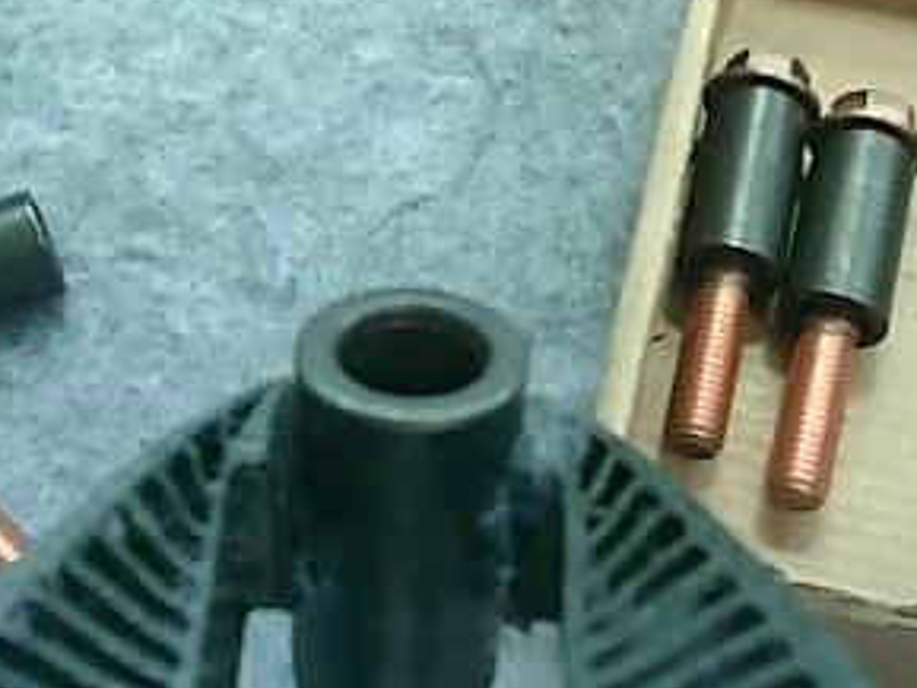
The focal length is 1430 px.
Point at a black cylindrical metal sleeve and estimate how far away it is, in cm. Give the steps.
Location: (398, 432)
Opposite edges: (289, 505), (507, 525)
Span in the image = sqrt((507 - 289)^2 + (525 - 505)^2) = 219 px
Real span: about 1.8 cm
Depth = focal length * real span / span in the image = 1430 * 1.8 / 219 = 11.8 cm
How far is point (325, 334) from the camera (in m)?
0.116
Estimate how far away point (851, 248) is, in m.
0.233
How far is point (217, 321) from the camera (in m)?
0.242
